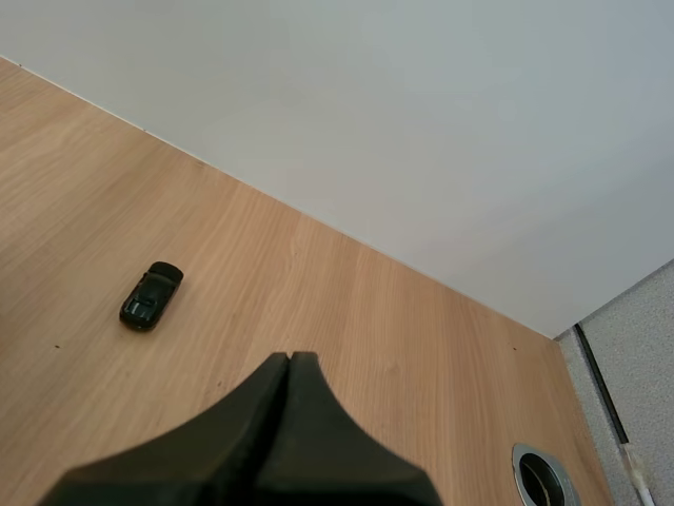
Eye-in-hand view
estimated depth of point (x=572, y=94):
384 mm
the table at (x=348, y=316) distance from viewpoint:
425 mm
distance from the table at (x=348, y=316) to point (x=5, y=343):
278 mm
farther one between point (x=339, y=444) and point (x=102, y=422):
point (x=102, y=422)
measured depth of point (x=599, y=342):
530 mm
